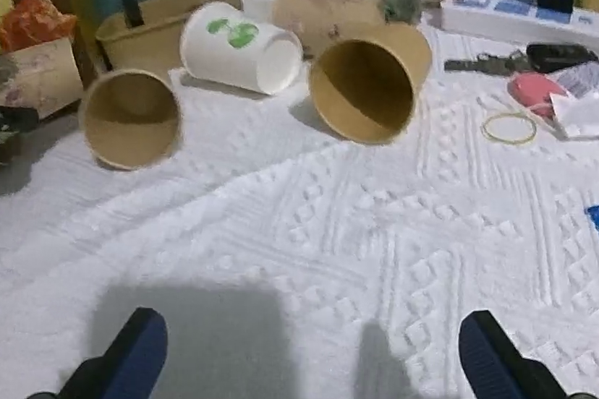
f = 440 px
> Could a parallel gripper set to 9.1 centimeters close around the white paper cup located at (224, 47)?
Yep
